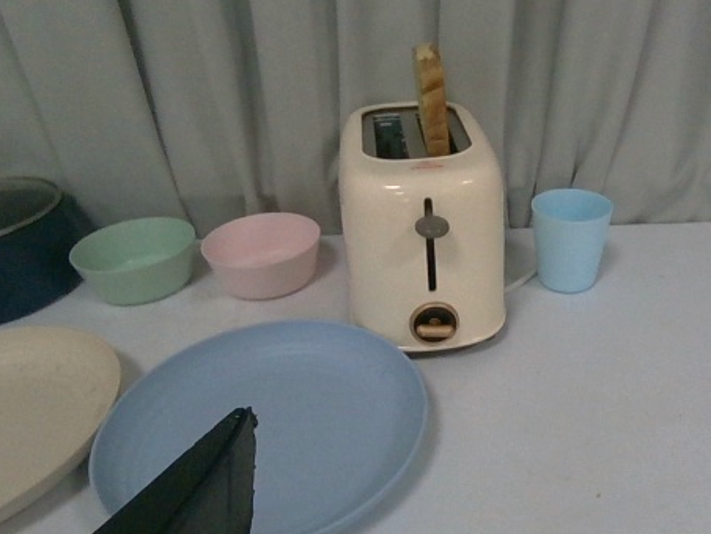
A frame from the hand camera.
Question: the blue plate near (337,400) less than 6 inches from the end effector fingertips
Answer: nope

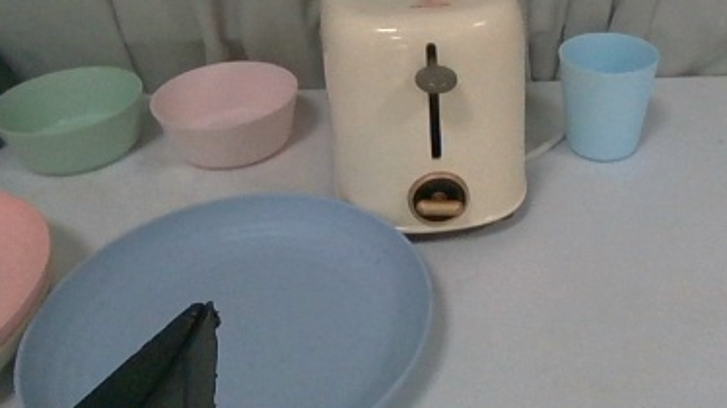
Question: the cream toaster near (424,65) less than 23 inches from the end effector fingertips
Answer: yep

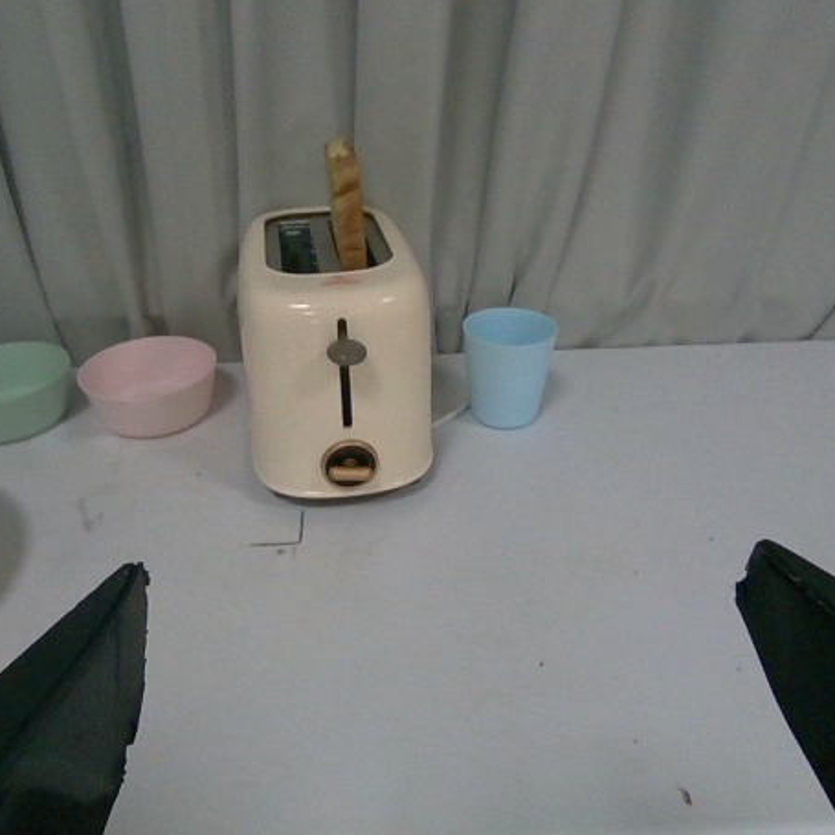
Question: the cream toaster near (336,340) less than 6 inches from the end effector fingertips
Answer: nope

